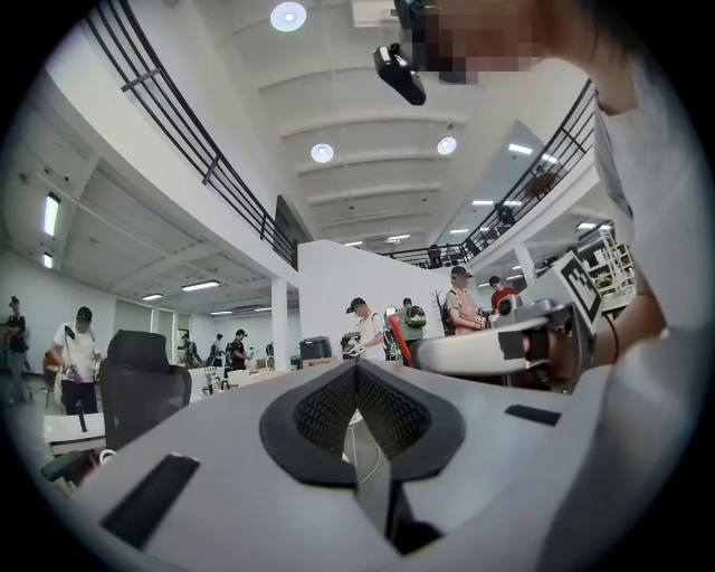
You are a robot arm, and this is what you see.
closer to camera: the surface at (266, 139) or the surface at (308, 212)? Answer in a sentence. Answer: Of the surface at (308, 212) and the surface at (266, 139), the one nearer the lens is the surface at (266, 139).
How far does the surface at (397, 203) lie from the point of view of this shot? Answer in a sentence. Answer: In this image, the depth of the surface at (397, 203) is roughly 21.6 feet.
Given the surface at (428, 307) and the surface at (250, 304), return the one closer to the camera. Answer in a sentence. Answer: Between the surface at (428, 307) and the surface at (250, 304), the one more in the foreground is the surface at (428, 307).
